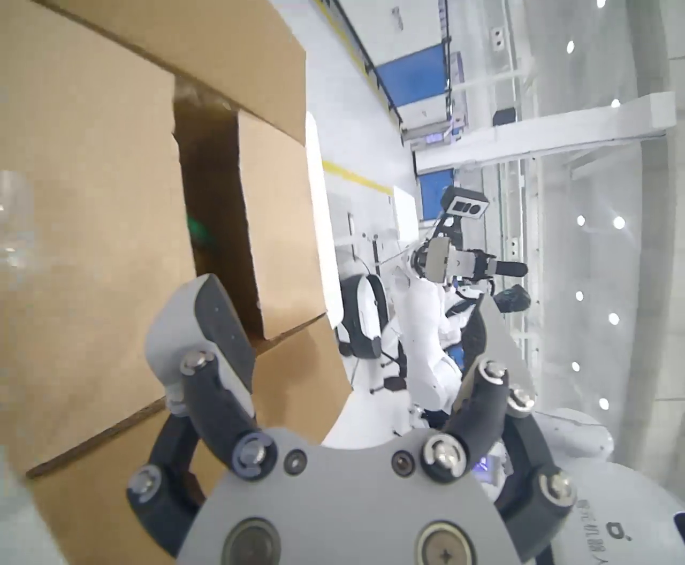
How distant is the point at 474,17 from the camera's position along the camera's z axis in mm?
4382

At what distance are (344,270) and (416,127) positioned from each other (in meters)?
4.611

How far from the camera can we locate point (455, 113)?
17.207 feet

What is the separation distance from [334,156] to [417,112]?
333.7 cm

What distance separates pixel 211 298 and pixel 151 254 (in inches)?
4.01

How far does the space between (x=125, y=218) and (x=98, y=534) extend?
0.170m

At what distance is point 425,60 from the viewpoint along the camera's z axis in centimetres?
324.7

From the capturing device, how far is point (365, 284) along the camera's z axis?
6.688 feet

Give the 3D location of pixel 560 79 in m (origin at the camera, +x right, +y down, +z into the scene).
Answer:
(4.044, -3.889, 4.450)

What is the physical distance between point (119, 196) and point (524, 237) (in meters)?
8.008

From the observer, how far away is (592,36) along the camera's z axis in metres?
3.733

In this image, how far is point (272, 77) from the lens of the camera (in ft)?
0.893

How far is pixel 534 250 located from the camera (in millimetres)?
6503

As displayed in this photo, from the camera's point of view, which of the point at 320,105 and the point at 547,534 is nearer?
the point at 547,534

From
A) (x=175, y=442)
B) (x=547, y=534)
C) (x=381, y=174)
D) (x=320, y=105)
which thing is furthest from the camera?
(x=381, y=174)

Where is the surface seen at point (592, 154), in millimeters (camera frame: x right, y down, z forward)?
(4949, -2599, 4810)

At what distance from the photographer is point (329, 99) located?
7.775 ft

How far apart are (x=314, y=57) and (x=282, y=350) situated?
278.7 centimetres

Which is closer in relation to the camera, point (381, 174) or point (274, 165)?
point (274, 165)

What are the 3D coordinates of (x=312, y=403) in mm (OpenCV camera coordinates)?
(-41, 137, 288)

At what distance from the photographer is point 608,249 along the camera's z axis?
4937mm

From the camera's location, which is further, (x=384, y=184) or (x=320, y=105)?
(x=384, y=184)

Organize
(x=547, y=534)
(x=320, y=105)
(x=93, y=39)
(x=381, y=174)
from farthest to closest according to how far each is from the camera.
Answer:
(x=381, y=174) > (x=320, y=105) > (x=93, y=39) > (x=547, y=534)
